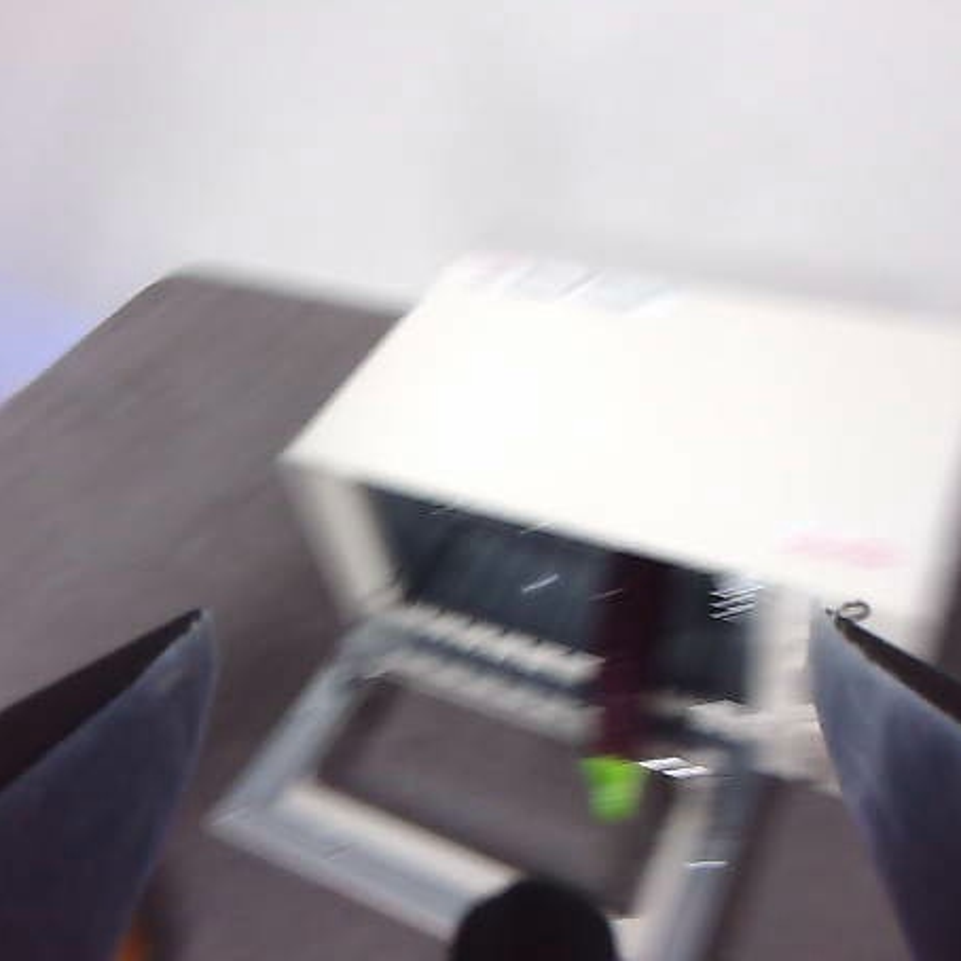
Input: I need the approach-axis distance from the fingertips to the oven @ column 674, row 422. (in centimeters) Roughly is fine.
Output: 40 cm in the pointing direction.
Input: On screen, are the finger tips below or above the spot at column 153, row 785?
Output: In the picture, the finger tips are above the spot at column 153, row 785.
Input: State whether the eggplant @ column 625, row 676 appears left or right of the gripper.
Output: Right for the eggplant @ column 625, row 676.
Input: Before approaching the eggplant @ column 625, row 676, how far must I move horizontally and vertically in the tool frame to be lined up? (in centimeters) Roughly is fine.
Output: Go 6 cm right and 24 cm down.
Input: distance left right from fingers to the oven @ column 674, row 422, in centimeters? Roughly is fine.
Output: 9 cm right.
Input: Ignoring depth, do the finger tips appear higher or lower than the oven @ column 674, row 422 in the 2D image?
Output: The finger tips are lower in the 2D image.
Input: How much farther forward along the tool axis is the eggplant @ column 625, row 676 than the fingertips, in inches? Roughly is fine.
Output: Roughly 14 in ahead of the tips.
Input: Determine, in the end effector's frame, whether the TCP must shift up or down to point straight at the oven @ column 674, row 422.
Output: The gripper should go down.
